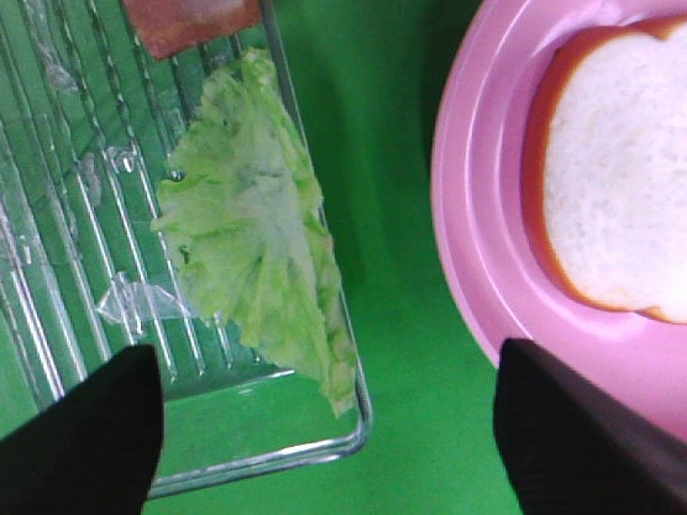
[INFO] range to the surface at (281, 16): 0.20 m
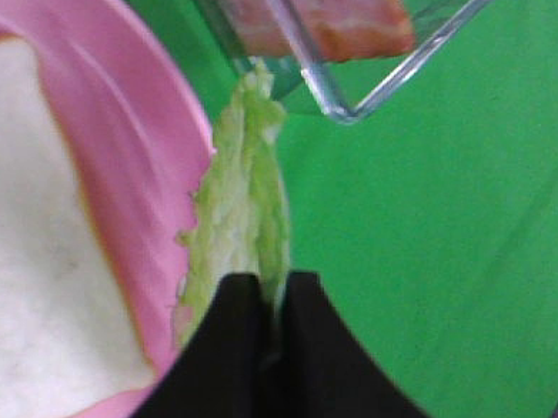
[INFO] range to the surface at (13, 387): 0.18 m
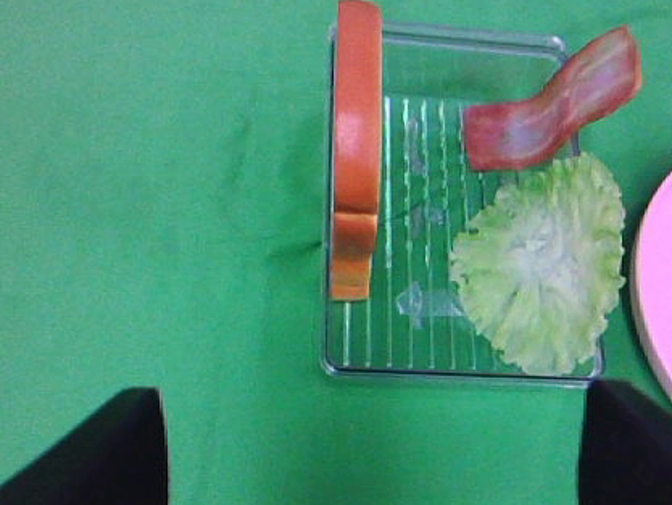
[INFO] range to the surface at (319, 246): 0.43 m
